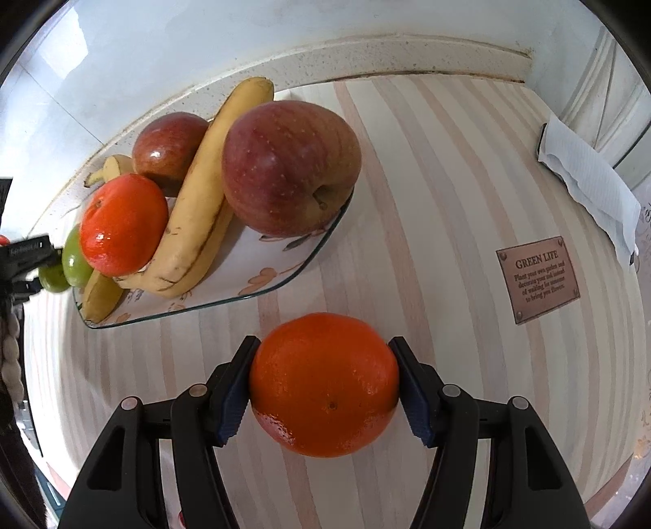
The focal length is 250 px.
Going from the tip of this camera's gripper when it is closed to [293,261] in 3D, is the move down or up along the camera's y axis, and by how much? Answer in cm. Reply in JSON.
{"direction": "up", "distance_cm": 4.5}

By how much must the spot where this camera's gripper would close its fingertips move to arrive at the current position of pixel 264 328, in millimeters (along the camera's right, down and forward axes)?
(-35, -7, 11)

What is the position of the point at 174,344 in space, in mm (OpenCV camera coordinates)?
(-102, 46, 147)

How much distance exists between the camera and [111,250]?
0.099 m

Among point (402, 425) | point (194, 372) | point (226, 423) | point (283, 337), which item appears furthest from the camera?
point (194, 372)

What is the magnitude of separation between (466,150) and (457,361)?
0.149m

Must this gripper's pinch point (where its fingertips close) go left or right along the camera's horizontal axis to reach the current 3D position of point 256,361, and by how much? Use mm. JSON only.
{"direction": "left", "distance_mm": 26}

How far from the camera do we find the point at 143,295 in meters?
0.150

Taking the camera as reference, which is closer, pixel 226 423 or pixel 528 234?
pixel 226 423

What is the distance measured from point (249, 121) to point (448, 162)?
0.136 metres

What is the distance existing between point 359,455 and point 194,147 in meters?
0.203

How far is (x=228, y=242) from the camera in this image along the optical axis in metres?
0.150

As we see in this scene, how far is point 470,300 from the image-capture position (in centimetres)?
12.5

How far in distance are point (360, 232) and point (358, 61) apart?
18.5 cm

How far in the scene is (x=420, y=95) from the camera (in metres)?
0.172

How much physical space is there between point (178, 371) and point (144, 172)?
133mm

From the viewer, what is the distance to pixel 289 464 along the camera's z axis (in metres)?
0.116

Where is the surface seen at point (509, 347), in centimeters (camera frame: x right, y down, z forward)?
(10.8, 4.1, 11.4)

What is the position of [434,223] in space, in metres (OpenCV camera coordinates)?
(0.067, -0.033, 0.140)

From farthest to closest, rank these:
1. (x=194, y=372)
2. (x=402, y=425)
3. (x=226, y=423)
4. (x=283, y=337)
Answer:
1. (x=194, y=372)
2. (x=402, y=425)
3. (x=283, y=337)
4. (x=226, y=423)

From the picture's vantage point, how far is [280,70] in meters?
0.176

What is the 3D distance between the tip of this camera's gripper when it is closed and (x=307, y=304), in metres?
0.026

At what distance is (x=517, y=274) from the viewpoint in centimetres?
12.3

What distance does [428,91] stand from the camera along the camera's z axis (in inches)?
6.81

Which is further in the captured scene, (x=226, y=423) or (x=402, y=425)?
(x=402, y=425)

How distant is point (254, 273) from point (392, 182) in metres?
0.103

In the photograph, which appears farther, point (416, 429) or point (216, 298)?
point (216, 298)
